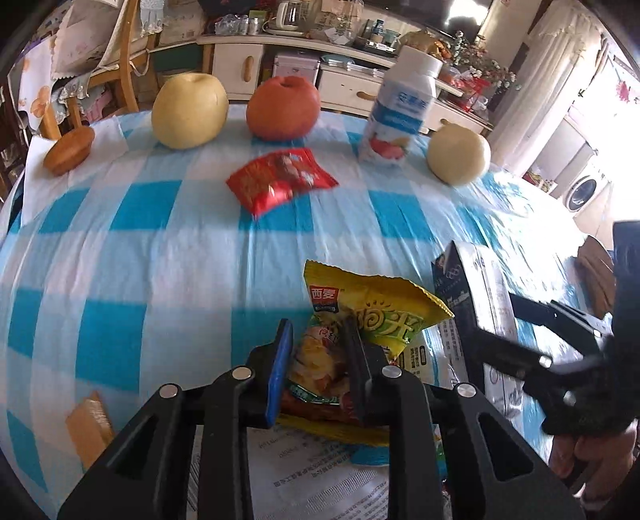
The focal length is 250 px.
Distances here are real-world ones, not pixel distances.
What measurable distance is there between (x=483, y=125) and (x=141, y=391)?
71.78 inches

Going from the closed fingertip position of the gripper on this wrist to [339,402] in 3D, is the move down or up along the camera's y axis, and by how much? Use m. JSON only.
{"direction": "down", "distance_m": 0.023}

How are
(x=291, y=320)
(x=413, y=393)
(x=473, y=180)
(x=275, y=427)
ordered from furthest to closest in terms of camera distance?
1. (x=473, y=180)
2. (x=291, y=320)
3. (x=275, y=427)
4. (x=413, y=393)

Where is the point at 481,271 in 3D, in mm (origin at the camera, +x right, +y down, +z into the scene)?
(111, 4, 145)

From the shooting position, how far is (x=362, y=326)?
0.111m

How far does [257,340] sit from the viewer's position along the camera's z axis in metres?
0.127

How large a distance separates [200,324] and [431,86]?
0.257m

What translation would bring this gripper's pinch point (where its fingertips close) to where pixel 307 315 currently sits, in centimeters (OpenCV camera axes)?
(-0.8, -0.6, 1.1)

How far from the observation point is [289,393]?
3.91 inches

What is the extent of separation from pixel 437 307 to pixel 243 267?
0.370 ft

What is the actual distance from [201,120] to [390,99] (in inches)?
6.58

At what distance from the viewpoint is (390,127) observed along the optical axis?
0.198 m

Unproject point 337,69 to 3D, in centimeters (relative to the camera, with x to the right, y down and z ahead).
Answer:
(7.8, -94.9, 92.0)

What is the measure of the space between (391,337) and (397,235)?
0.352 ft

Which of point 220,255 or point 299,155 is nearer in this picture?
point 220,255

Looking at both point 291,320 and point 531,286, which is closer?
point 291,320

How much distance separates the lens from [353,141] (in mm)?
259

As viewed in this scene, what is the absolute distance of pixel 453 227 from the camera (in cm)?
21.9

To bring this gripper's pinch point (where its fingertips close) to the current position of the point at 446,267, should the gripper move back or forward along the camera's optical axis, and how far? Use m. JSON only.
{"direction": "forward", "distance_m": 0.029}

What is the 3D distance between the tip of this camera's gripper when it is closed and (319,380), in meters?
0.034

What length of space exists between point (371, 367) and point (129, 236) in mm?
176

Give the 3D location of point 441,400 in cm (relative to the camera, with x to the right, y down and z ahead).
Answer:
(4.1, 4.6, 6.8)

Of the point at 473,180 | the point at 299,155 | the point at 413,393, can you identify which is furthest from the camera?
the point at 473,180

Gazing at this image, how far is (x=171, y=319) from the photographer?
120 millimetres

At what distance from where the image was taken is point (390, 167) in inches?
9.30

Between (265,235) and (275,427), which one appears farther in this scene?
(265,235)

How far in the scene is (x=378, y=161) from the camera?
0.230m
